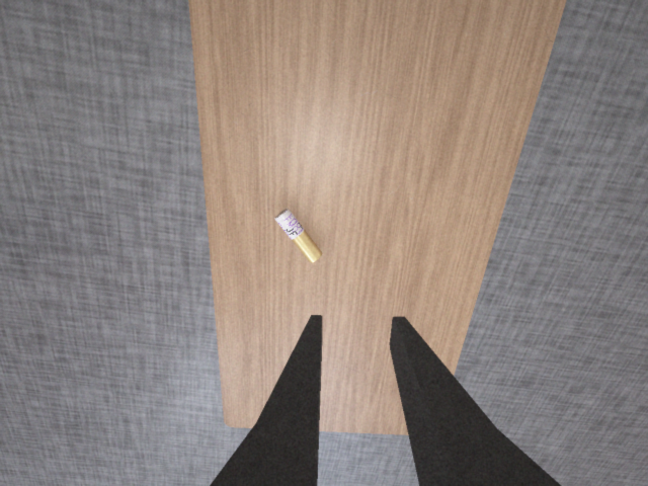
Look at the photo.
the battery horizontal side vs hand: left
alignment offset from the tool axis to the surface at (391,10) (m; use signs: + is left and down): (-0.031, -0.135)
sideways offset of the surface at (48,232) from fingertips (m; positive means left): 0.259
the battery depth along approach from fingertips (m): 0.149
Hand cam up/down from the gripper axis for the surface at (348,159): up
camera-to-surface at (48,232) distance (m): 0.270
